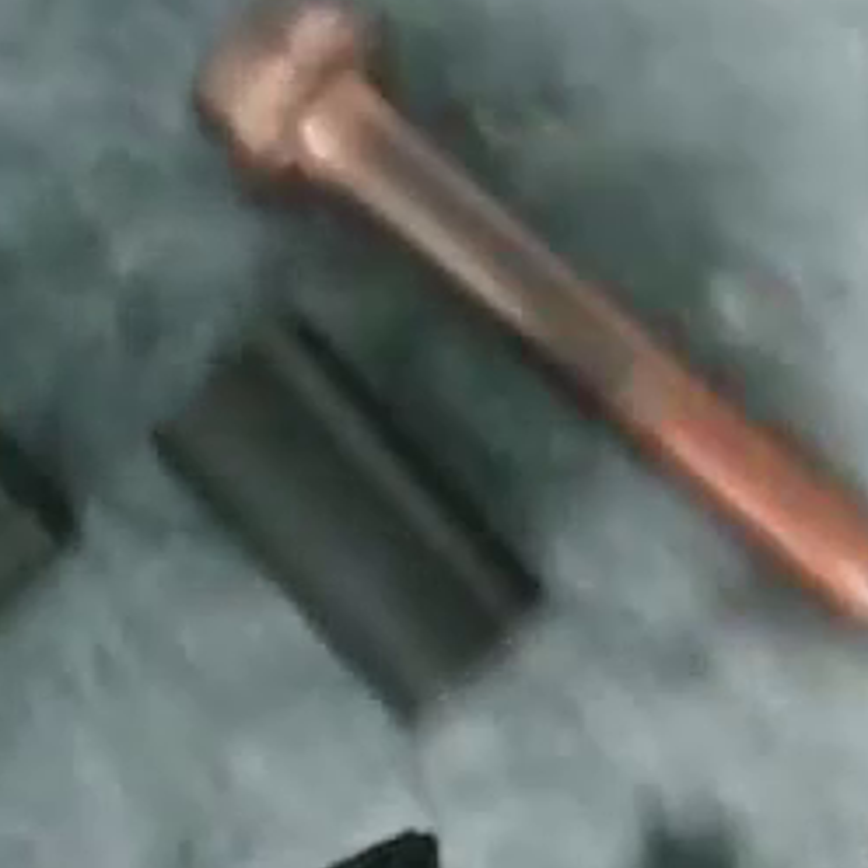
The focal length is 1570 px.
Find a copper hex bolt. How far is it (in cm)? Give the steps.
Pixel: (299, 113)
Edge pixels: (234, 27), (851, 618)
Span in the image = √((851 - 234)² + (618 - 27)²) = 854 px
True span ≈ 7.8 cm
Depth = focal length · true span / span in the image = 1570 · 7.8 / 854 = 14.3 cm
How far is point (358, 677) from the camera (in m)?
0.15
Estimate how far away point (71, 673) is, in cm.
14.6
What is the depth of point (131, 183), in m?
0.14
